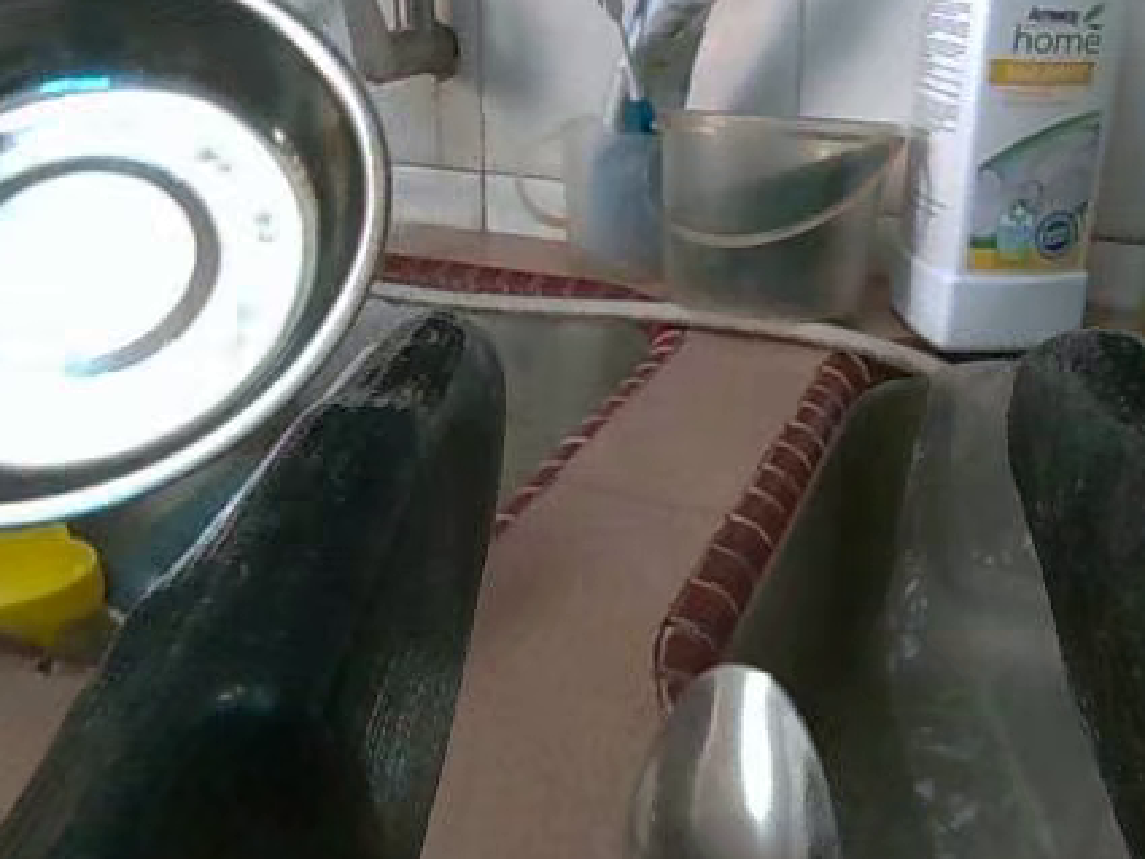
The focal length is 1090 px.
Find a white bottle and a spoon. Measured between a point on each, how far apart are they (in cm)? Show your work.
White bottle: at (1025, 84), depth ≈ 44.7 cm
Spoon: at (734, 846), depth ≈ 19.7 cm
Difference in the image plane ≈ 23.5 cm
Depth difference = 44.7 - 19.7 = 25.0 cm
Straight-line distance = √(difference in the image plane² + depth difference²) = √(23.5² + 25.0²) = 34.3 cm
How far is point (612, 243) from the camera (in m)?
0.570
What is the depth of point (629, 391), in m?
0.445
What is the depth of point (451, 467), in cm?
8.2
